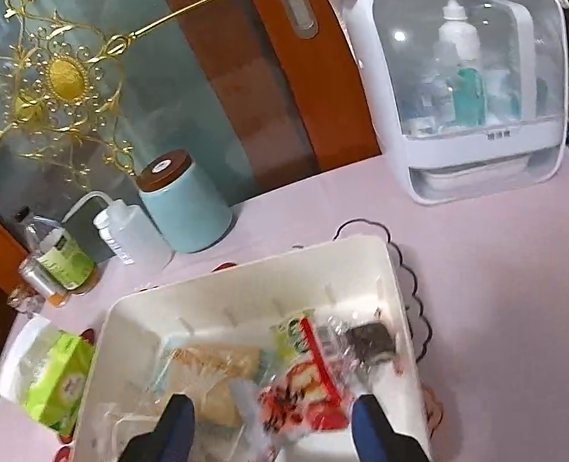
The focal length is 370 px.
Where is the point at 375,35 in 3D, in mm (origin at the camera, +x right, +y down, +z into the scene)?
(89, -200, 323)

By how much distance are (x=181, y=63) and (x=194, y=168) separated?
17.2 centimetres

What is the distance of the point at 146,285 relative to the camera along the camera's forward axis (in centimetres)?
54.9

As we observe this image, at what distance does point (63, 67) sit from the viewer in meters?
0.452

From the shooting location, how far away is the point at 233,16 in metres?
0.468

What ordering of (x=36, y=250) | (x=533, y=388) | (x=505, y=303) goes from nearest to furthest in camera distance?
(x=533, y=388)
(x=505, y=303)
(x=36, y=250)

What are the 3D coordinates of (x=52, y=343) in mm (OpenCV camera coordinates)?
(-320, 139, 412)

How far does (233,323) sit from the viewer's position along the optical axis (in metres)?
0.417

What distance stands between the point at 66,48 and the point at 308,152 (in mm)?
439

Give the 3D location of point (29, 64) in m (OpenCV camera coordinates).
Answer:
(-0.391, -0.292, 0.436)

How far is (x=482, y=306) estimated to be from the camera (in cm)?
33.5

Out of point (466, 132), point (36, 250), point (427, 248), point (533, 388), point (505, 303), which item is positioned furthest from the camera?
point (36, 250)

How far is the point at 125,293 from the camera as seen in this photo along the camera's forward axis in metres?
0.556

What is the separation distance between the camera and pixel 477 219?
42.4cm

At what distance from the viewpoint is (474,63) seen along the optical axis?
357 mm

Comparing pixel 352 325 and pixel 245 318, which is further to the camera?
pixel 245 318

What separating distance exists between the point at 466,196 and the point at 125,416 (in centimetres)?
49.0

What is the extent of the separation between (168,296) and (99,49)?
15.36 inches

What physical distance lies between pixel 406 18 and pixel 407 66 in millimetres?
56

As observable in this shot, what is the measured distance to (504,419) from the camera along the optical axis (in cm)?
24.5

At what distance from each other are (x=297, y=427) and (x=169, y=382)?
0.558ft

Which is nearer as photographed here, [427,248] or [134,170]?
[427,248]

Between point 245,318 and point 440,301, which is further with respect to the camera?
point 245,318
